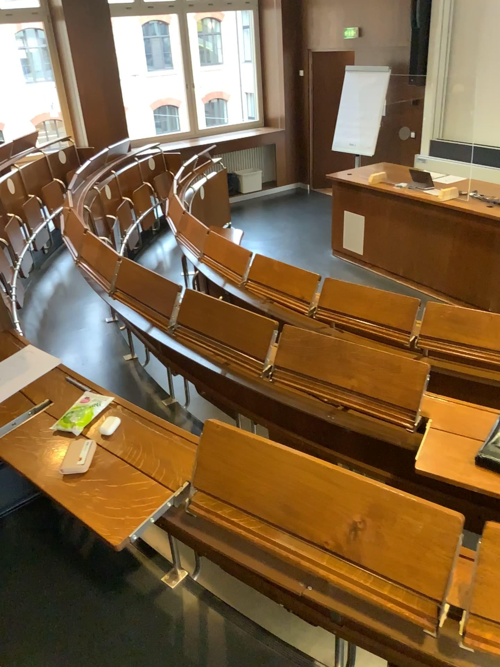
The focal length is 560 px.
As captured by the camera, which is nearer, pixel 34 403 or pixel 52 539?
pixel 34 403

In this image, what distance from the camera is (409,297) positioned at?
2.68 m

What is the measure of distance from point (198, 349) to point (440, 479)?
118 cm

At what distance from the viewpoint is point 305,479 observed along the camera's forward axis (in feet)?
3.64

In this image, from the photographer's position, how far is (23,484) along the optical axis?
94.3 inches

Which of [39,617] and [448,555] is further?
[39,617]

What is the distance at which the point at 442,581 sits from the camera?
972 mm

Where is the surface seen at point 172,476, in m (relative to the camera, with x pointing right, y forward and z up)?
(-0.19, 1.34, -0.36)

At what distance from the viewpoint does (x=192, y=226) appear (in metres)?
4.06

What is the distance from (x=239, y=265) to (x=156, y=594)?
2.02 metres

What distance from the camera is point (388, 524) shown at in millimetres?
1022

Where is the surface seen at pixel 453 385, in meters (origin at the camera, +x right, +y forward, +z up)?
(0.79, 2.15, -0.23)

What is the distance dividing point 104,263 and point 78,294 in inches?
74.5

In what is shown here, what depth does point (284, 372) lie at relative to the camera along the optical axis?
208cm

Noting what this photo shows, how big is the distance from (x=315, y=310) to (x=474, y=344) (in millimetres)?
829

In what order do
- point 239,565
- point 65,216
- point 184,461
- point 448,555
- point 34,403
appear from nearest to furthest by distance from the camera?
point 448,555
point 239,565
point 184,461
point 34,403
point 65,216

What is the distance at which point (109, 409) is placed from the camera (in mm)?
1579

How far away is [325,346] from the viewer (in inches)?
77.4

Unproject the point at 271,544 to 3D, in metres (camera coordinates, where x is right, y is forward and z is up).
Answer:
(0.05, 1.15, -0.45)

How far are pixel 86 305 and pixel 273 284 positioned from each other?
6.88 feet

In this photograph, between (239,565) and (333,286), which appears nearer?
(239,565)

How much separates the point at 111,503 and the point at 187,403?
6.84 ft

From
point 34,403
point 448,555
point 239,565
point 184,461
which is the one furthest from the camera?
point 34,403
